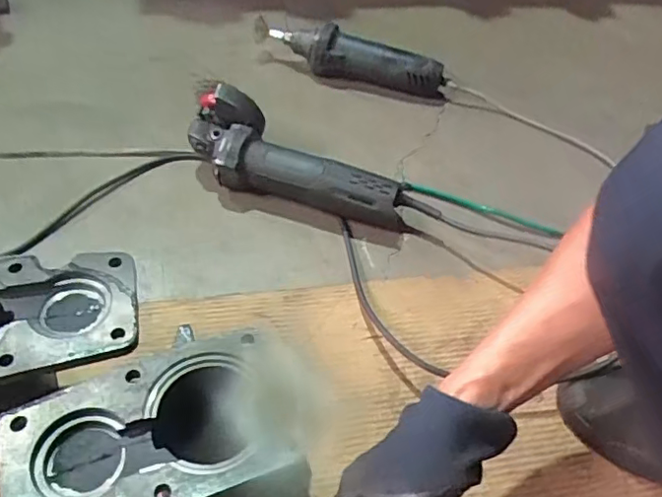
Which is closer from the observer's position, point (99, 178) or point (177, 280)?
point (177, 280)

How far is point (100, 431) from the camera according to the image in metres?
0.384

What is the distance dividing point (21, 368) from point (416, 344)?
1.199 feet

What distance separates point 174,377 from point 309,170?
1.111 ft

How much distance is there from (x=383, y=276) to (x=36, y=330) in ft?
1.216

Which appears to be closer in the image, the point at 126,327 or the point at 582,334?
the point at 582,334

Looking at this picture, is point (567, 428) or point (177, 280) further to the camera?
point (177, 280)

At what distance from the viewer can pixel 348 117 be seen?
0.912 m

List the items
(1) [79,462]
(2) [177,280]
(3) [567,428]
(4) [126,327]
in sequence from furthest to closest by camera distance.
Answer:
(2) [177,280] → (3) [567,428] → (4) [126,327] → (1) [79,462]

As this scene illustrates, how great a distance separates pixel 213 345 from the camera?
0.423 m

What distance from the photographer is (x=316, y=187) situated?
680 millimetres

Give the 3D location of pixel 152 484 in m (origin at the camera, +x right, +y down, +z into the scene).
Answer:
(-0.111, 0.146, 0.358)

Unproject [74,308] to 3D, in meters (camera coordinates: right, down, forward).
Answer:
(-0.201, 0.047, 0.450)

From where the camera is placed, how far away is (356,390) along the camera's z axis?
1.832ft

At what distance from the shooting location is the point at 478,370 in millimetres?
378

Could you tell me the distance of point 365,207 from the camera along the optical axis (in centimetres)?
68.3

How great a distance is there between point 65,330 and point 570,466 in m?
0.449

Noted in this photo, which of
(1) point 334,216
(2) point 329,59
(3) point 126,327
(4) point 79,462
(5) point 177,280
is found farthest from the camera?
(2) point 329,59

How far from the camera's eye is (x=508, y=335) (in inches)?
15.05

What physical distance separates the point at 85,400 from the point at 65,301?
9.9cm

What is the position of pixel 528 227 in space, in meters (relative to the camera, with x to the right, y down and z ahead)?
(0.248, -0.027, 0.742)

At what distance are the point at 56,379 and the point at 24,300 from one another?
7.7 cm

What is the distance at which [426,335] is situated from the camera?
0.610 meters
